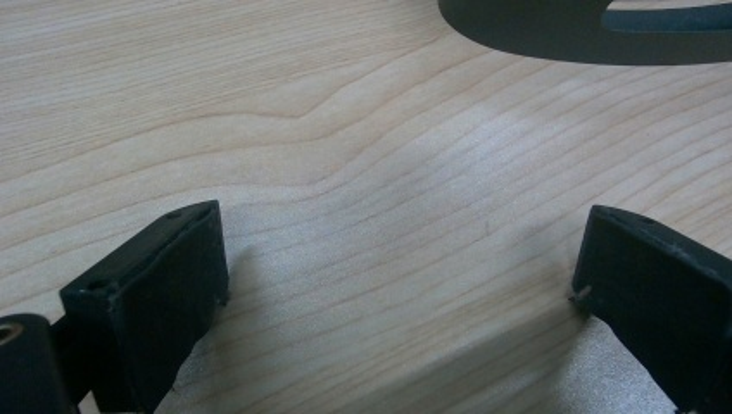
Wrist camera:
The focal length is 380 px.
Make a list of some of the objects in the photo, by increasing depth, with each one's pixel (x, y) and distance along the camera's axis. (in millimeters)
- black plastic object: [126, 330]; 62 mm
- black plastic object: [665, 295]; 69 mm
- black plastic object: [587, 31]; 127 mm

